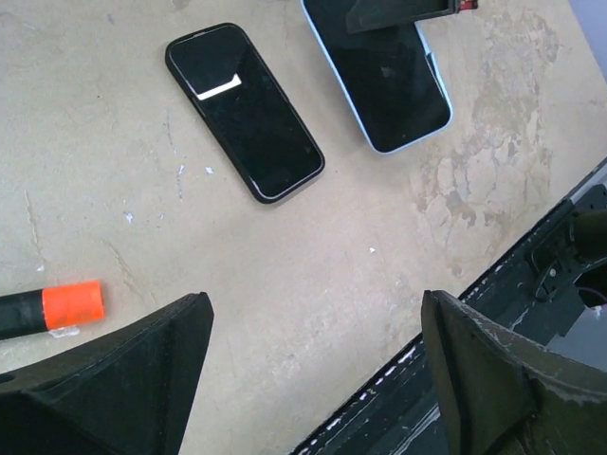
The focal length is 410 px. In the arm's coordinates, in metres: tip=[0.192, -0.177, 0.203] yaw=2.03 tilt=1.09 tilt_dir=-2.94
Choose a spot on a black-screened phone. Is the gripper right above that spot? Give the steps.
Black-screened phone: at (216, 65)
Spot straight below the gripper: (217, 307)
Offset right in the picture ~ -0.017 m
Offset up in the picture ~ 0.196 m
Picture right, in the arm's axes = (cos(yaw), sin(yaw)) = (cos(2.03), sin(2.03)) = (-0.443, 0.896)
Picture up, in the arm's axes = (-sin(yaw), cos(yaw)) = (-0.896, -0.443)
Move = offset right * picture right + offset up * picture up = -0.017 * (-0.443, 0.896) + 0.196 * (-0.896, -0.443) = (-0.168, -0.102) m
Target = tip + move = (0.192, -0.177) + (-0.168, -0.102) = (0.024, -0.279) m
Distance to move = sqrt((-0.168)**2 + (-0.102)**2) = 0.197 m
Lined up (within 0.02 m)? 0.197 >= 0.02, so no
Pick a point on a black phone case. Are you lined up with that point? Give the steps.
Black phone case: at (264, 199)
Spot straight below the gripper: (217, 307)
Offset right in the picture ~ 0.030 m
Offset up in the picture ~ 0.088 m
Picture right, in the arm's axes = (cos(yaw), sin(yaw)) = (cos(2.03), sin(2.03)) = (-0.443, 0.896)
Picture up, in the arm's axes = (-sin(yaw), cos(yaw)) = (-0.896, -0.443)
Move = offset right * picture right + offset up * picture up = 0.030 * (-0.443, 0.896) + 0.088 * (-0.896, -0.443) = (-0.092, -0.012) m
Target = tip + move = (0.192, -0.177) + (-0.092, -0.012) = (0.100, -0.189) m
Distance to move = sqrt((-0.092)**2 + (-0.012)**2) = 0.093 m
Lined up (within 0.02 m)? 0.093 >= 0.02, so no
